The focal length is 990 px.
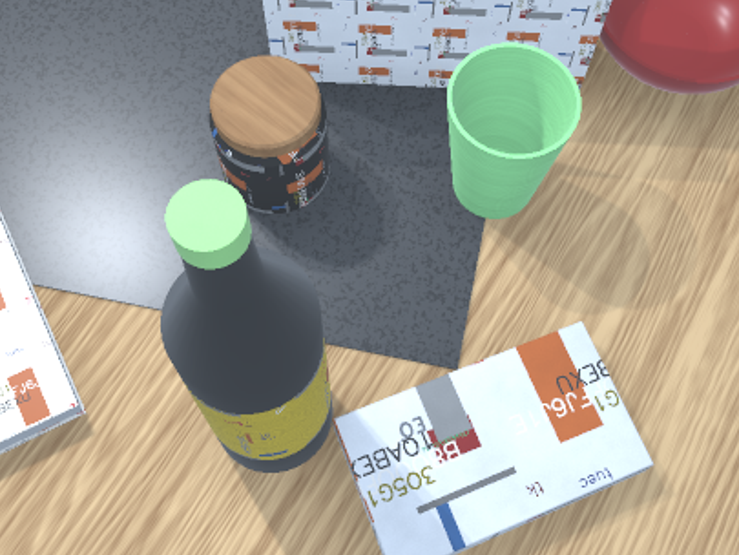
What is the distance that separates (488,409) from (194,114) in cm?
30.7

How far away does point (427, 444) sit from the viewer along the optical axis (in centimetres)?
62.4

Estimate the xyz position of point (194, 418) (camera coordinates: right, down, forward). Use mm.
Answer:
(-112, 91, 655)

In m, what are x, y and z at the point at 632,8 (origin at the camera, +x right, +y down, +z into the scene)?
(0.209, -0.215, 0.771)

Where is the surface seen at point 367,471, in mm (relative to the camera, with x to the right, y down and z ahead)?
(-1, 119, 618)

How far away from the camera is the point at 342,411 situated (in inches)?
25.83

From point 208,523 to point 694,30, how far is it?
1.694 ft

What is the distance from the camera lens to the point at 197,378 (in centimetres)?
46.7

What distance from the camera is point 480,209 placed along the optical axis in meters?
0.692

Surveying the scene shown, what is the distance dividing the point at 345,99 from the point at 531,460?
0.987ft

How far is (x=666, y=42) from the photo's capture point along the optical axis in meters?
0.761

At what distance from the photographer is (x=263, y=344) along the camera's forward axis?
45.0cm

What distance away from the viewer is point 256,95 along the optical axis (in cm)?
63.2

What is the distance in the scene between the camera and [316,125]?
0.635m

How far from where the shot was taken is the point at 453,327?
0.675 m
